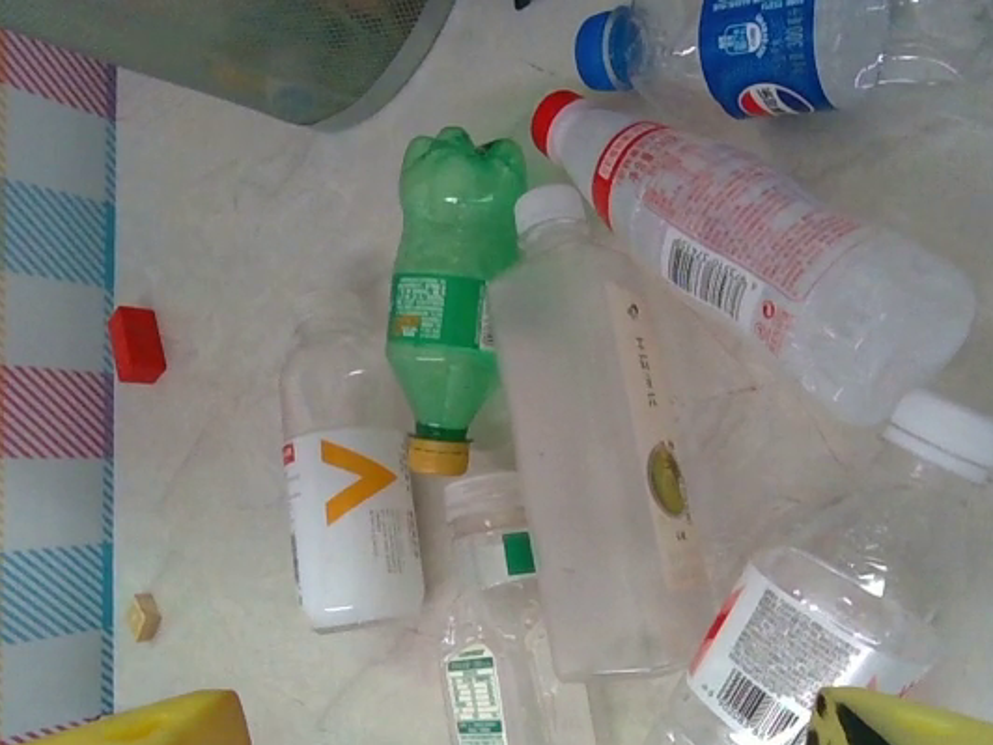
[request] After img = np.flipud(img), which side of the white-capped bottle at column 355, row 540 is the white cap at column 947, row 434 on, left or right?
[reply] right
[request] If a card slides sideways across the lens and the white cap at column 947, row 434 is still visible after the small red block at column 139, row 353 is hidden, which side did the card come from, right or left?
[reply] left
[request] To reach the blue-capped bottle at column 749, row 56 starting at the small red block at column 139, row 353, which would be the wrong way to move in the image, right or left?
[reply] left
[request] Should a claim that the small red block at column 139, row 353 takes up less space than the white cap at column 947, row 434 be corrected?
[reply] yes
[request] Reading across the image the way English is read, which one comes earlier, the white-capped bottle at column 355, row 540 or the blue-capped bottle at column 749, row 56?
[reply] the white-capped bottle
[request] Would the white cap at column 947, row 434 need a longer hook than the small red block at column 139, row 353 to pull it in to the camera?
[reply] no
